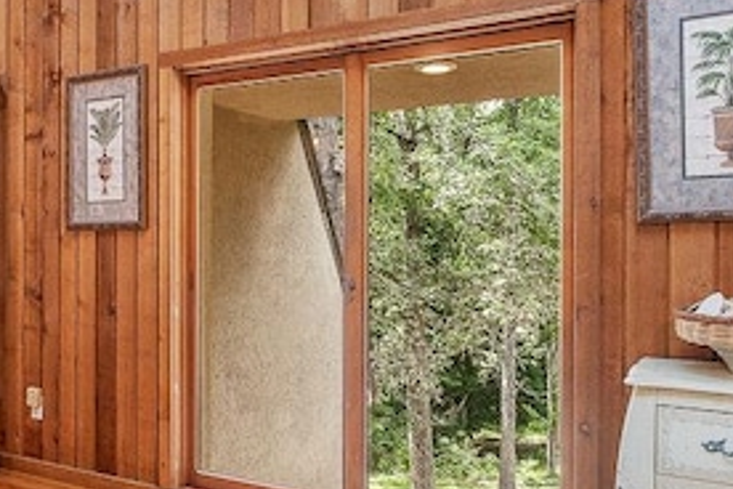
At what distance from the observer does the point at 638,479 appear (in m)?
2.17

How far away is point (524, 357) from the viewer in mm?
3059

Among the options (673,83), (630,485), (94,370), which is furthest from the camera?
(94,370)

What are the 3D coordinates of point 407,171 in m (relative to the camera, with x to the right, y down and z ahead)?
(0.15, -0.29, 3.23)

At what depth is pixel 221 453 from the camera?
3615mm

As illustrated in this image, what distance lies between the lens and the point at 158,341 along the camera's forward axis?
3511 millimetres

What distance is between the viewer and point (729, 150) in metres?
2.52

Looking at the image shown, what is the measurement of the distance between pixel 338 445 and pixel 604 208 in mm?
1472

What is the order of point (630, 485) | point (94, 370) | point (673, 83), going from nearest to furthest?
point (630, 485) < point (673, 83) < point (94, 370)

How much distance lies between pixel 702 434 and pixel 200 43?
8.02ft

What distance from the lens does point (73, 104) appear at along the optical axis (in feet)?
12.2

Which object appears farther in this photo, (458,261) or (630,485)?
(458,261)

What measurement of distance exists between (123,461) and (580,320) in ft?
7.09

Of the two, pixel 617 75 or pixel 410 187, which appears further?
pixel 410 187

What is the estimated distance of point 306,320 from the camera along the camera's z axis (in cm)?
365

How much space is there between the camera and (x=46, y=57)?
151 inches

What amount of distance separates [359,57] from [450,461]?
163cm

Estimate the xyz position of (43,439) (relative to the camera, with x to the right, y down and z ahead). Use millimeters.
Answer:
(-1619, 976, 3859)

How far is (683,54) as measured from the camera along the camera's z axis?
8.50 feet

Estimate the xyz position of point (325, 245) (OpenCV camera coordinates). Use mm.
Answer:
(-193, 7, 3519)

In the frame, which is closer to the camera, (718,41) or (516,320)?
(718,41)

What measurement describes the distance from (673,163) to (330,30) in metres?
1.34

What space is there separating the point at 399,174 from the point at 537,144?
551 mm
